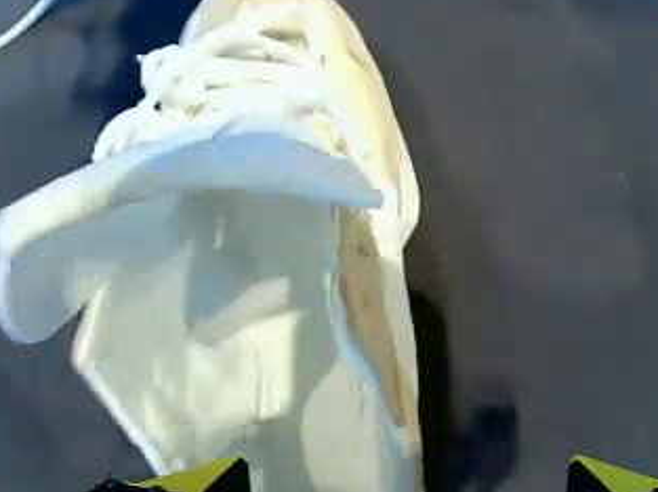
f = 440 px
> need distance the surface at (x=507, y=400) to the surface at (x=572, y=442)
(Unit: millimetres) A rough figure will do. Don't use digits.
forty-six millimetres
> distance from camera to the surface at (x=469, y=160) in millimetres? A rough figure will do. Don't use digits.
two hundred fifteen millimetres
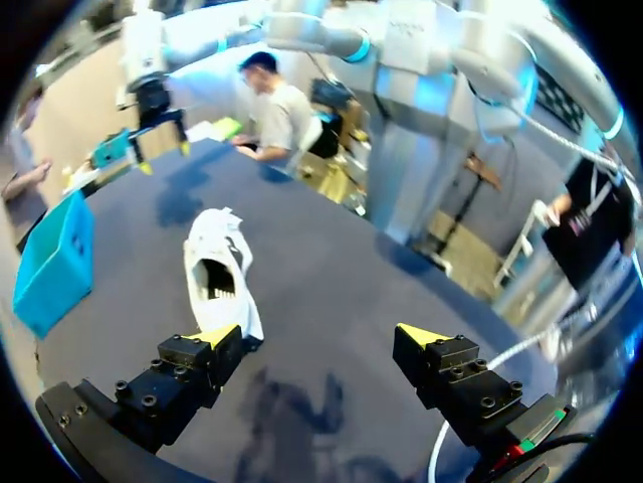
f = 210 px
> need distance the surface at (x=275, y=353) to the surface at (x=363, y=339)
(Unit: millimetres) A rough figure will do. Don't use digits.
one hundred thirty-five millimetres
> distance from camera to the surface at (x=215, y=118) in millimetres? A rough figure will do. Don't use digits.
one thousand six hundred ninety-seven millimetres
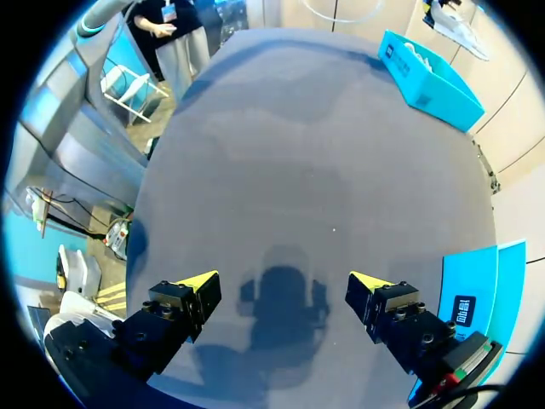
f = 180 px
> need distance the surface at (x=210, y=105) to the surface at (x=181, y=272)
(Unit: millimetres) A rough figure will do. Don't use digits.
three hundred seventy-five millimetres
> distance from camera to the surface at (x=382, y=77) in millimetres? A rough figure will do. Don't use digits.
three hundred ninety-seven millimetres
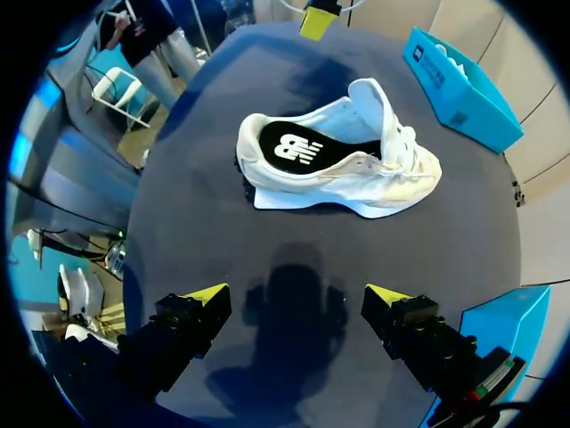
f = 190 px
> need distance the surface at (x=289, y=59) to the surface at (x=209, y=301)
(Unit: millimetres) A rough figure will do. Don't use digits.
five hundred thirty-four millimetres
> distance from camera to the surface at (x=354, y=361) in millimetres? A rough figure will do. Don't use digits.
two hundred five millimetres
